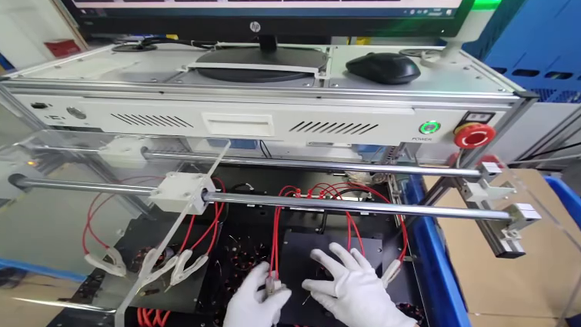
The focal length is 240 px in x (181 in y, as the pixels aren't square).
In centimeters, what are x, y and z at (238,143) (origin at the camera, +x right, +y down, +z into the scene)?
(-19.7, -9.5, 95.5)

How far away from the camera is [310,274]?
0.357 metres

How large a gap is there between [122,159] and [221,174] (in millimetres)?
415

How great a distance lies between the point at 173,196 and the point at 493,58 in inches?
31.77

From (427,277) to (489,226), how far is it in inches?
10.10

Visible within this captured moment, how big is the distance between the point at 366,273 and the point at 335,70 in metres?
0.387

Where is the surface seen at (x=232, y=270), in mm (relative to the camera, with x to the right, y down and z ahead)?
(-119, 285, 449)

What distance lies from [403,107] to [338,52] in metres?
0.248

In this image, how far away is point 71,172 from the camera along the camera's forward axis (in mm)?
441

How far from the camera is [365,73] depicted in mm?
349

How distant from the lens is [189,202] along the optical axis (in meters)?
0.254

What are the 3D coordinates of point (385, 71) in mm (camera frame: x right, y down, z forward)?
(115, -144, 322)

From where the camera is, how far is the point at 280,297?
0.289m

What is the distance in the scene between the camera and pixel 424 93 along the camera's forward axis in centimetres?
30.8

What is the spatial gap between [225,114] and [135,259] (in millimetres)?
368

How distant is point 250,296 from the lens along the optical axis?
28.3cm

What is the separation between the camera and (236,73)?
365mm

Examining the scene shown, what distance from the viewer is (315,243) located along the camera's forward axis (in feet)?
1.333
